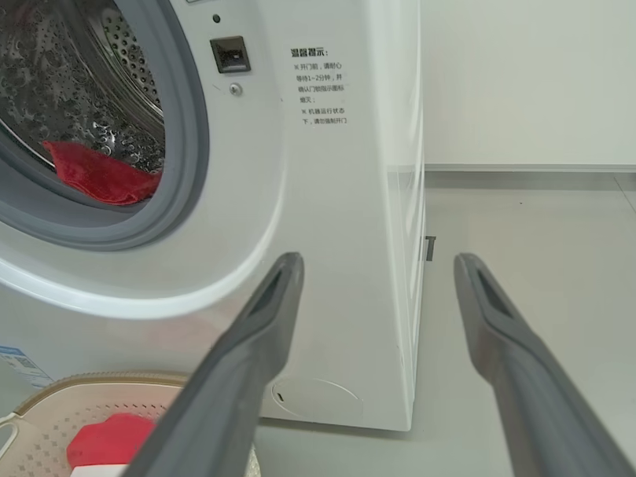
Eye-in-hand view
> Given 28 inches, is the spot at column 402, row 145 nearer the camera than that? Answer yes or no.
Yes
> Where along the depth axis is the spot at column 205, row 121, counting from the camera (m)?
0.272 meters
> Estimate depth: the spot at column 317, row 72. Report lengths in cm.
21.3 centimeters
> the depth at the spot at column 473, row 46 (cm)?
68.0 centimeters
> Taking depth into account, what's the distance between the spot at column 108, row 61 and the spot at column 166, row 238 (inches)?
17.2 inches
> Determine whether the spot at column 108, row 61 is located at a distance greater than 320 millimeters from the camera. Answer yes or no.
Yes
